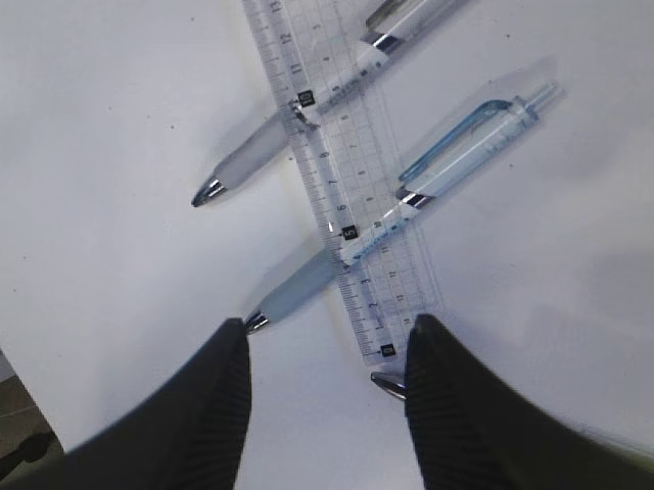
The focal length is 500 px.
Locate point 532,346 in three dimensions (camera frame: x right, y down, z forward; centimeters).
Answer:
(8.1, 4.8, 20.1)

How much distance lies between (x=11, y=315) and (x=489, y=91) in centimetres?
22.0

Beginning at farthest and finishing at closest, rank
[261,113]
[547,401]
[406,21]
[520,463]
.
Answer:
[547,401]
[261,113]
[406,21]
[520,463]

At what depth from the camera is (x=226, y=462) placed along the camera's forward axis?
0.305ft

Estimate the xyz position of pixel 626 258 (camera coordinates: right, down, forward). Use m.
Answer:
(0.110, 0.012, 0.186)

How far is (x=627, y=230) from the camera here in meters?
0.183

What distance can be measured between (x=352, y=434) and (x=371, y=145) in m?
0.129

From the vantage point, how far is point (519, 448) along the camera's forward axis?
6.9cm

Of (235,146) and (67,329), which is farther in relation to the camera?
(67,329)

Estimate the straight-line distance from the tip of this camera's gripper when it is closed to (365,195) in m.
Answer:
0.072

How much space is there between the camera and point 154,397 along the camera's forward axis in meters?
0.081

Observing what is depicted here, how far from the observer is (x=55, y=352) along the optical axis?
8.95 inches

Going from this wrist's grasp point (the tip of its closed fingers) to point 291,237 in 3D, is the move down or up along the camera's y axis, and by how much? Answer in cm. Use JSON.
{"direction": "up", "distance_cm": 2.1}

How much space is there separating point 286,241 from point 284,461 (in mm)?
107

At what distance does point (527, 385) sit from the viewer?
206mm

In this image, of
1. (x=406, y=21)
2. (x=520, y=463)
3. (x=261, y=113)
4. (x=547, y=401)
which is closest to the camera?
(x=520, y=463)

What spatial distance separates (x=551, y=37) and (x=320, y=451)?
0.192 metres

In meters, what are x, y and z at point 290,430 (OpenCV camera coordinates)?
(-0.017, 0.092, 0.226)

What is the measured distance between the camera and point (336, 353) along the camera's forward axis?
212mm

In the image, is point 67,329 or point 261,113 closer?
point 261,113

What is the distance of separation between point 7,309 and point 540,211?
8.92 inches

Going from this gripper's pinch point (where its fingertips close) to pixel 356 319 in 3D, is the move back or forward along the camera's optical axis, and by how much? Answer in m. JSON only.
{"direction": "forward", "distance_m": 0.075}

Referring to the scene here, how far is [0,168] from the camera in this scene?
0.667ft

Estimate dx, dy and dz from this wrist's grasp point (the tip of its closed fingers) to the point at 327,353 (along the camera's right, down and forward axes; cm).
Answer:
(0.1, 2.9, 9.1)

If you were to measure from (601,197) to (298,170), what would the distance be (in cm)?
11.0

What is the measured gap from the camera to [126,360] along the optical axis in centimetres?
22.4

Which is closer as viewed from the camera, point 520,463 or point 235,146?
point 520,463
